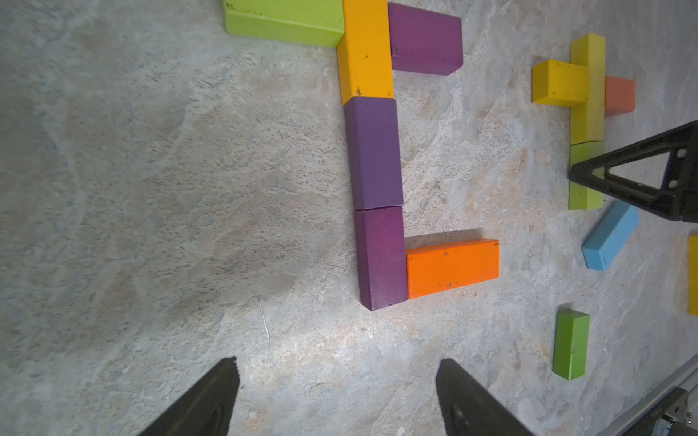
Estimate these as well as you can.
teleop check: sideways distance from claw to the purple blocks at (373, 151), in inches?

Right: 0.8 in

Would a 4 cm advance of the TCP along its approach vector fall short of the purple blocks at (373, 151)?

Yes

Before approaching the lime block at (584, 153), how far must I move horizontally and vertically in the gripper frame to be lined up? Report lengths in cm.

Right: 23.1 cm, up: 4.4 cm

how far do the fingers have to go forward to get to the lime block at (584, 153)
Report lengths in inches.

6.8 in

